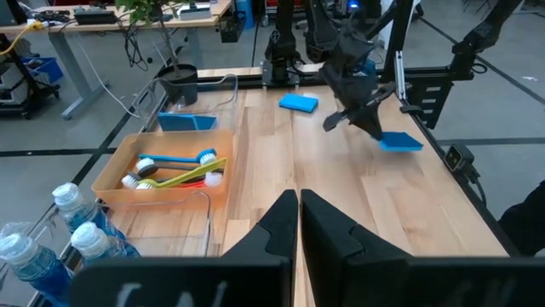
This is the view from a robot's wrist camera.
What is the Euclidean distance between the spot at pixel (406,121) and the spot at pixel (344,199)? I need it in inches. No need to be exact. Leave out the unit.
14
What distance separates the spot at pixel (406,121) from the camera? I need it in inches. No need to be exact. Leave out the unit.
30
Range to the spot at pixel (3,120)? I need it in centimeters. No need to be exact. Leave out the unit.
252
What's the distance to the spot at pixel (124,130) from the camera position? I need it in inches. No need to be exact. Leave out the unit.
91
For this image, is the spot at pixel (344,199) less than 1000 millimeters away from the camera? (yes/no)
Yes
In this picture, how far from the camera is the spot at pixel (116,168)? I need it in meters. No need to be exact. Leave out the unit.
0.58
